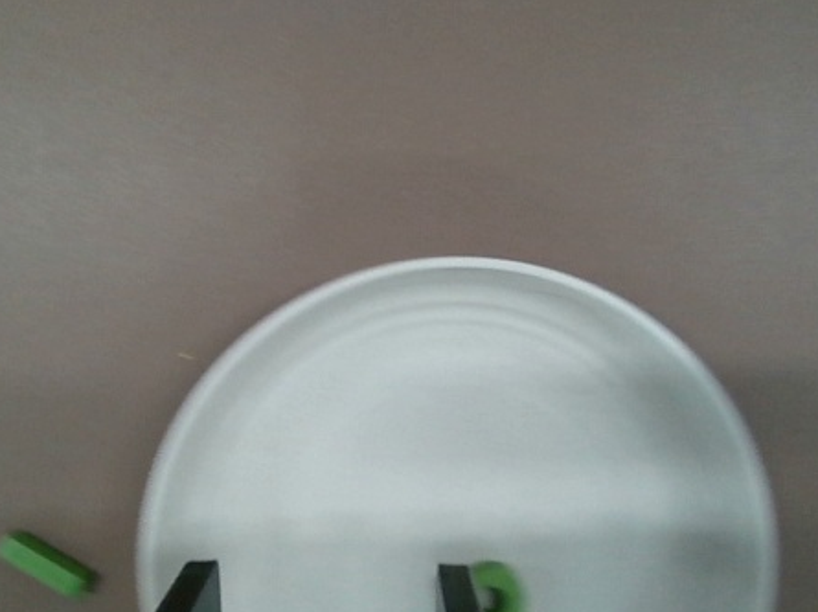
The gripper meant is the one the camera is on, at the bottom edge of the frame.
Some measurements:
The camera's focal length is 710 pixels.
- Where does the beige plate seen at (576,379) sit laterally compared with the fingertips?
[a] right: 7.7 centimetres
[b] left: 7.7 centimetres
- a
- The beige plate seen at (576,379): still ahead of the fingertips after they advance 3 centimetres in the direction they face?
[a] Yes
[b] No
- a
